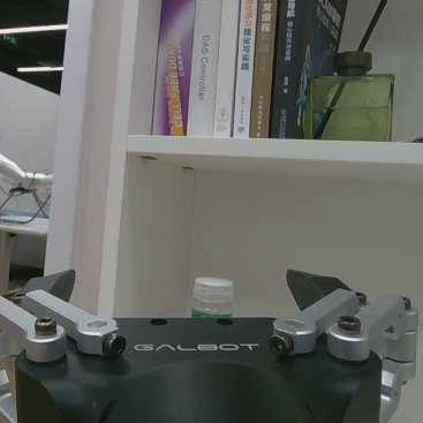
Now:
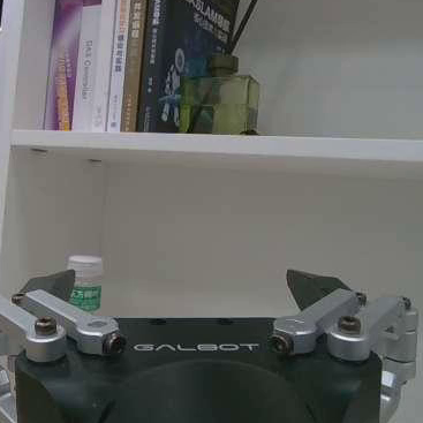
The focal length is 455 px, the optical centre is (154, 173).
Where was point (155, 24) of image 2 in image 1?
[289, 16]
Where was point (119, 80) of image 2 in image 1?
[246, 79]
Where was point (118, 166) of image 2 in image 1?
[208, 174]
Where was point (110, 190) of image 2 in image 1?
[198, 200]
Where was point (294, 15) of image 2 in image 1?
[413, 9]
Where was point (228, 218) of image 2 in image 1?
[339, 231]
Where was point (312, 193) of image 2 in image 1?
out of view
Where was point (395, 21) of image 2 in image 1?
out of view
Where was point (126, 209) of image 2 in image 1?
[217, 220]
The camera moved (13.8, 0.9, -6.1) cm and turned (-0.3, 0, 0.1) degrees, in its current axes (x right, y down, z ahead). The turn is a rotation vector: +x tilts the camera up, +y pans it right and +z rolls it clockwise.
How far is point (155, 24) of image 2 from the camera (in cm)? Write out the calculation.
In image 1: (289, 16)
Lens distortion: small
Corrected for the turn = (289, 16) rotated by (0.3, 0, -0.1) degrees = (289, 13)
Disparity in x = 289 − 155 = 134 px
Pixels from centre = 289 − 154 = 135 px
Depth = (focal length × move right − pixels from centre × move ahead) / disparity = (455 × 13.8 − 135 × (-6.1)) / 134 = (6279 − (-823.5)) / 134 = 7102.5 / 134 = 53.0 cm
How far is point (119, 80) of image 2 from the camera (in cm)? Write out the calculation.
In image 1: (246, 79)
Lens distortion: small
Corrected for the turn = (246, 79) rotated by (0.3, 0, -0.1) degrees = (246, 76)
Disparity in x = 246 − 119 = 127 px
Pixels from centre = 246 − 154 = 92 px
Depth = (focal length × move right − pixels from centre × move ahead) / disparity = (455 × 13.8 − 92 × (-6.1)) / 127 = (6279 − (-561.2)) / 127 = 6840.2 / 127 = 53.9 cm
